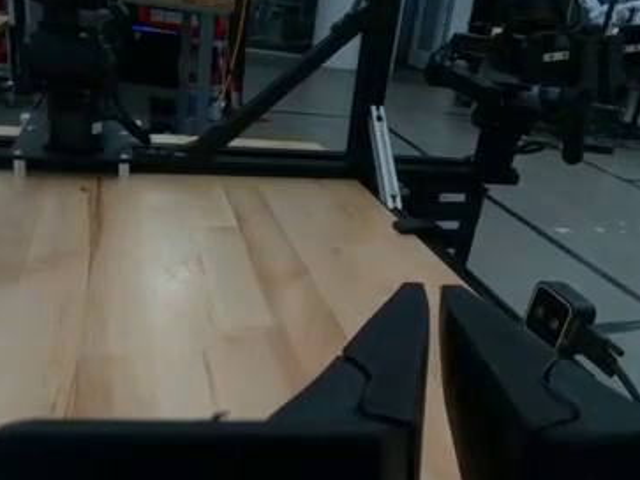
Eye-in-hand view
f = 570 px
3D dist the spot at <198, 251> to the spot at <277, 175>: 25.5 cm
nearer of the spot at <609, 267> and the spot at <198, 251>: The spot at <198, 251>
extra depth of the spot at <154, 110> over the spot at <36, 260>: 264.0 cm
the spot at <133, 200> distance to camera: 64.1 cm
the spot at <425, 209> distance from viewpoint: 84.3 cm
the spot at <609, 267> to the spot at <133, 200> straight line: 244.8 cm
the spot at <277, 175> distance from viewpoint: 77.4 cm
